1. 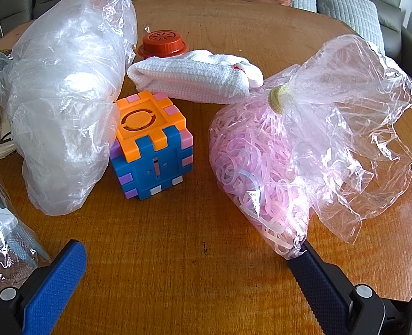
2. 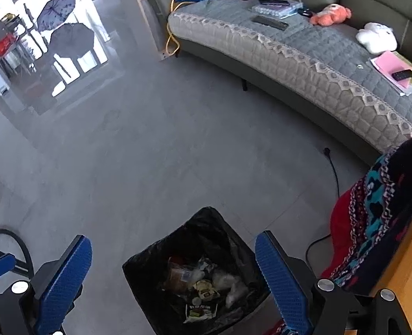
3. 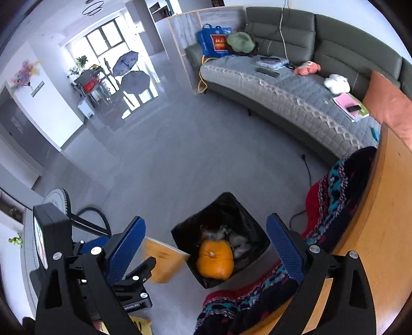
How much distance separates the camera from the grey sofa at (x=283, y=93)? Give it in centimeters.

Approximately 73.2 cm

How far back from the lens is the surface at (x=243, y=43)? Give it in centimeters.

Approximately 100.9 cm

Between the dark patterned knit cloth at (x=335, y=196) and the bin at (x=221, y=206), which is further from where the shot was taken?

The bin

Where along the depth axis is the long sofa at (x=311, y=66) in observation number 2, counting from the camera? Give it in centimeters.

Approximately 74.8 cm

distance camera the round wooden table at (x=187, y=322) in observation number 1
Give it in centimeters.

Approximately 10.1 cm

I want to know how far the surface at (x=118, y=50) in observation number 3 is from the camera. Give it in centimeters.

Approximately 277.2 cm

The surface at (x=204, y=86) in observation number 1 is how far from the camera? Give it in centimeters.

Approximately 12.4 cm

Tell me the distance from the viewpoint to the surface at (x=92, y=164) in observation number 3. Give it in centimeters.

Approximately 151.8 cm

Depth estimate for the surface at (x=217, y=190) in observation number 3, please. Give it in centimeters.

Approximately 99.7 cm

